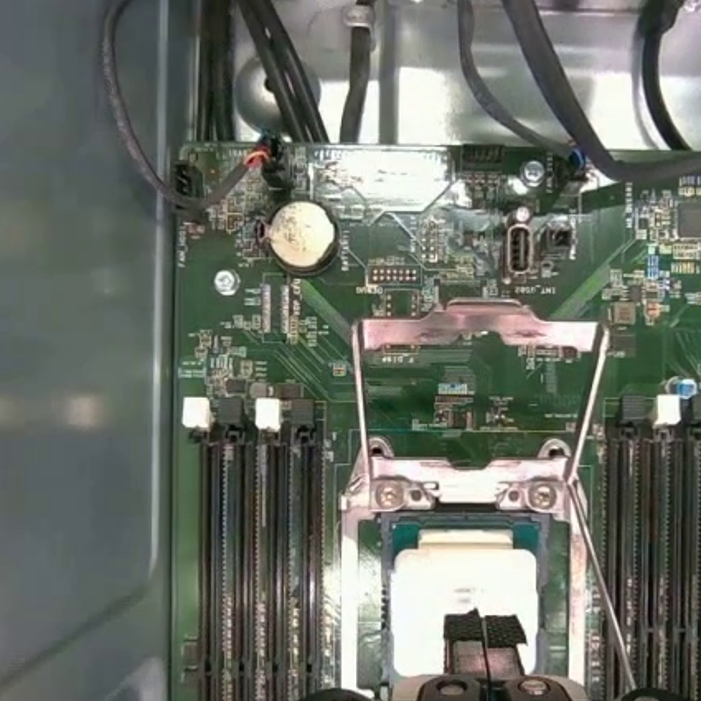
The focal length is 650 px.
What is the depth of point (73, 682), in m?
0.152
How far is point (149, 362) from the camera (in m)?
0.192
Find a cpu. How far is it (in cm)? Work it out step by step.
Position in the image: (447, 591)
Edge pixels: (390, 602), (538, 602)
Apparent span = 538 - 390 = 148 px
Actual span ≈ 4.5 cm
Distance from the camera = focal length × actual span / apparent span = 650 × 4.5 / 148 = 19.8 cm
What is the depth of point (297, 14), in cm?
22.1
